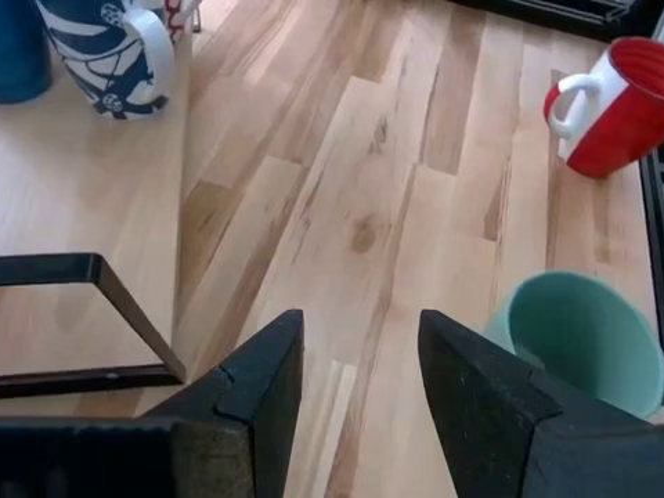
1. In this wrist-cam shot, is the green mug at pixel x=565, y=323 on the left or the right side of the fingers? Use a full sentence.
Relative to the end effector, the green mug at pixel x=565, y=323 falls on the right.
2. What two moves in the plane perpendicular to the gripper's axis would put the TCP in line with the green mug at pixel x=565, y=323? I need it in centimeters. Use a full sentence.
To line the gripper up with the green mug at pixel x=565, y=323 in its own frame, it should move 14.4 centimeters to the right and 8.6 centimeters down.
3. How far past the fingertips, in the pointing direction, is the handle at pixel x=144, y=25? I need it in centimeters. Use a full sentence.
Ignoring sideways offset, the handle at pixel x=144, y=25 is ahead of the fingertips along the gripper's pointing direction by 21.3 centimeters.
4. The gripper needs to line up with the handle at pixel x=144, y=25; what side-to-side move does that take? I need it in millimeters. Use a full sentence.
The side offset from the fingertips to the handle at pixel x=144, y=25 works out to 125 millimeters to the left.
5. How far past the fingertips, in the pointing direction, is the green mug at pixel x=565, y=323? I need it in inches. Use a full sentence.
The fingertips would come level with the green mug at pixel x=565, y=323 after a forward move of 6.3 inches.
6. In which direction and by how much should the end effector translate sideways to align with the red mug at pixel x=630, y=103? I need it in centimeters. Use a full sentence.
Lining my fingers up with the red mug at pixel x=630, y=103 takes a sideways move of 24.1 centimeters to the right.
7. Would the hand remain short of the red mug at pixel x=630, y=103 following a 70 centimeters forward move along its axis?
no
